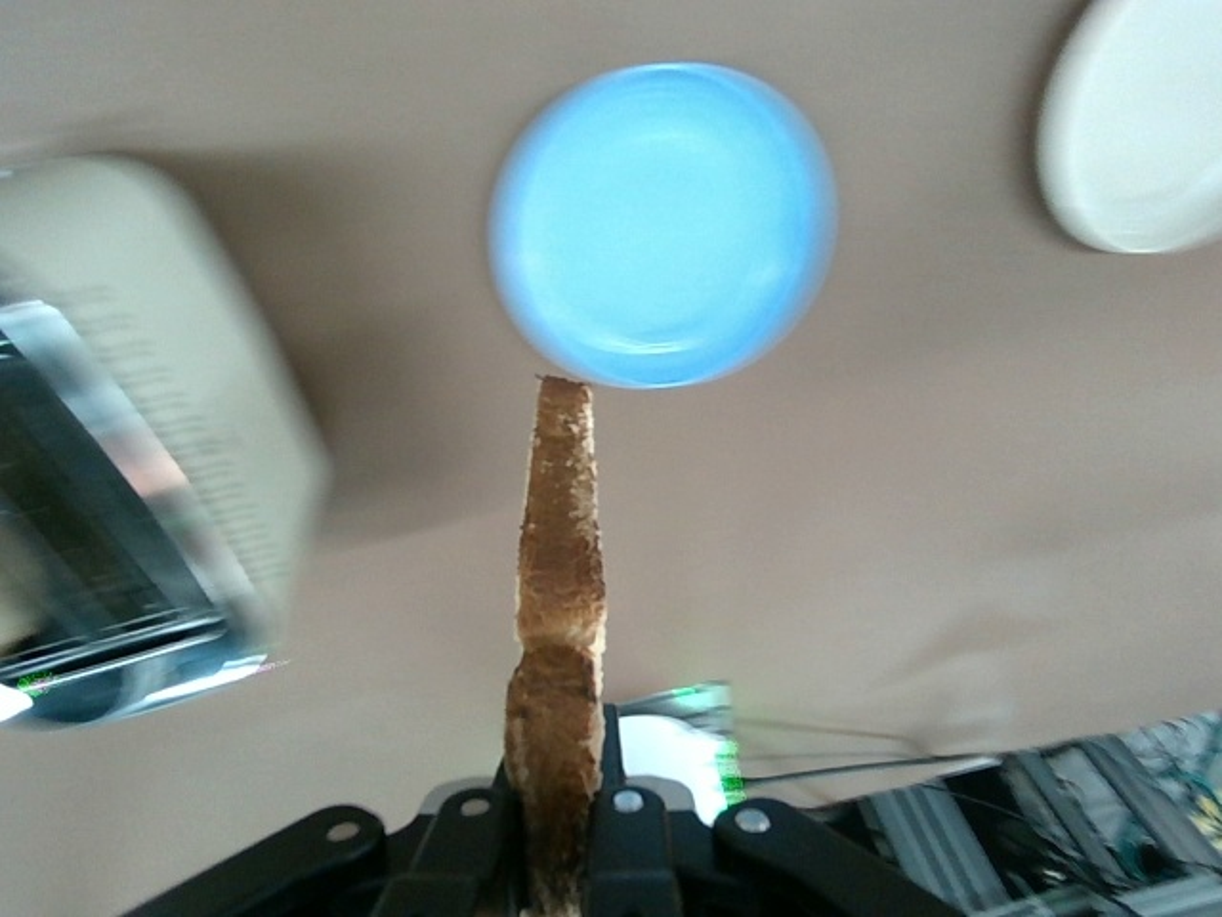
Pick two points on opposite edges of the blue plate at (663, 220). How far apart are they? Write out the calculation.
Actual size ≈ 19.6 cm
Opposite edges: (662, 65), (662, 386)
Size in the image = 386 − 65 = 321 px
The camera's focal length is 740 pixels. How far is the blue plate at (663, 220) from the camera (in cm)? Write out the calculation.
Distance = focal length × actual size / size in the image = 740 × 19.6 / 321 = 45.2 cm
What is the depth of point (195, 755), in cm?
66.4
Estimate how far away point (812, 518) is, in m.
0.62
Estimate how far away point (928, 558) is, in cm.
67.0
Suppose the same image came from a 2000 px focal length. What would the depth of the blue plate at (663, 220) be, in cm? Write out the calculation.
Distance = focal length × actual size / size in the image = 2000 × 19.6 / 321 = 122.1 cm
